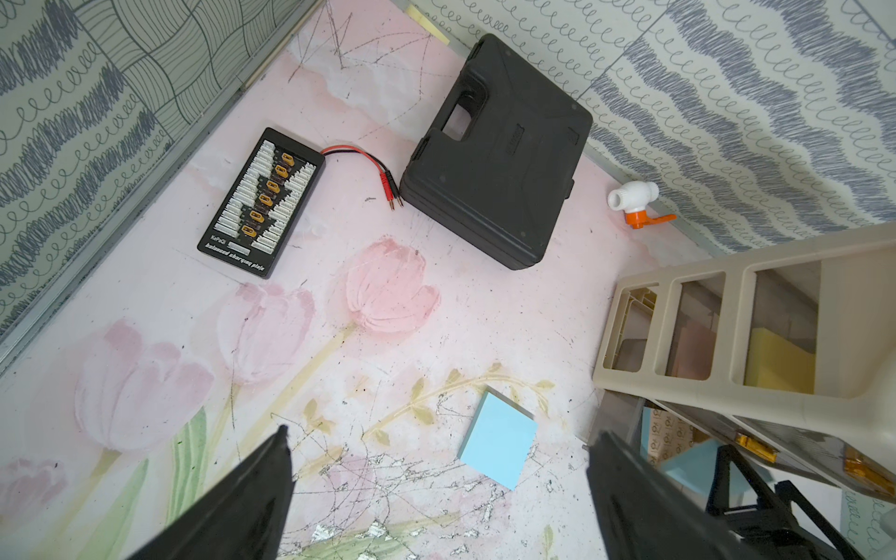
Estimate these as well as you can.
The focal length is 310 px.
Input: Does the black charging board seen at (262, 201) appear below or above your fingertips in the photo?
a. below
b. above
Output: b. above
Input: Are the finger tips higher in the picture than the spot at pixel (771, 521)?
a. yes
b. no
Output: a. yes
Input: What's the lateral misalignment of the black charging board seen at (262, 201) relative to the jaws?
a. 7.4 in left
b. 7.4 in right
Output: a. 7.4 in left
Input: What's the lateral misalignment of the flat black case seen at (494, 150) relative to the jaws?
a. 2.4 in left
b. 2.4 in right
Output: b. 2.4 in right
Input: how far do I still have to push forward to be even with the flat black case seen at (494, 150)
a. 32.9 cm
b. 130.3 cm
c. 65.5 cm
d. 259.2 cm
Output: a. 32.9 cm
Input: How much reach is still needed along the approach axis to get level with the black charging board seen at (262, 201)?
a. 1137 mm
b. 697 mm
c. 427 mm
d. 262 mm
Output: d. 262 mm
